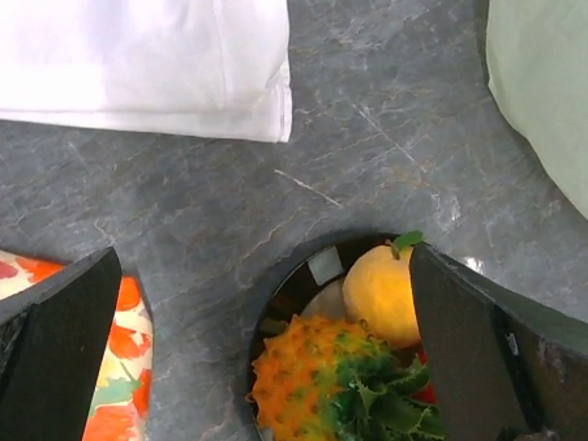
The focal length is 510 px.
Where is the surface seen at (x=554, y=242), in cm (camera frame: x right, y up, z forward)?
(25.5, -2.1, 51.3)

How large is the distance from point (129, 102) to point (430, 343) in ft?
1.030

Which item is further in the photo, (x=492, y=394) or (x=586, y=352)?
(x=492, y=394)

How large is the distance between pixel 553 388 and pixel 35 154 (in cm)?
39.3

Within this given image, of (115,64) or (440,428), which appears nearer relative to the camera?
(440,428)

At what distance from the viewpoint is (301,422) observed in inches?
13.16

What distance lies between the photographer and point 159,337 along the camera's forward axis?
1.342ft

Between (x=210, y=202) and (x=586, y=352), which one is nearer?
(x=586, y=352)

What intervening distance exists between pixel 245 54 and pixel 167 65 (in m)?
0.062

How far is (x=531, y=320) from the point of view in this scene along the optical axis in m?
0.096

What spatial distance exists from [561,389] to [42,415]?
0.093m

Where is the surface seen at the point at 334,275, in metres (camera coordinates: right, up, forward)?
(0.033, -0.046, 0.430)

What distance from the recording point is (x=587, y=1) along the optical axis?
0.363 m

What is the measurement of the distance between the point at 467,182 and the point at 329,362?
0.795 feet

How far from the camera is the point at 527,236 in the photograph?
19.86 inches

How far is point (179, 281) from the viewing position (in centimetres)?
41.3

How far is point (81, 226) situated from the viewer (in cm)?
39.2

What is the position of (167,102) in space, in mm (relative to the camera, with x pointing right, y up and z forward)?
(-97, 90, 384)

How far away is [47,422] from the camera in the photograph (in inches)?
4.02

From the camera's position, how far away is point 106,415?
0.361 metres

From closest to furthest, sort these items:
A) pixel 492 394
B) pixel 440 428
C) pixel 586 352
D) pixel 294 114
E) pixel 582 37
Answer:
pixel 586 352 → pixel 492 394 → pixel 440 428 → pixel 582 37 → pixel 294 114

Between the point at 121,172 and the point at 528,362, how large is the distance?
365mm

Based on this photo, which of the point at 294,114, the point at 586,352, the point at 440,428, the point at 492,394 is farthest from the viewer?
the point at 294,114
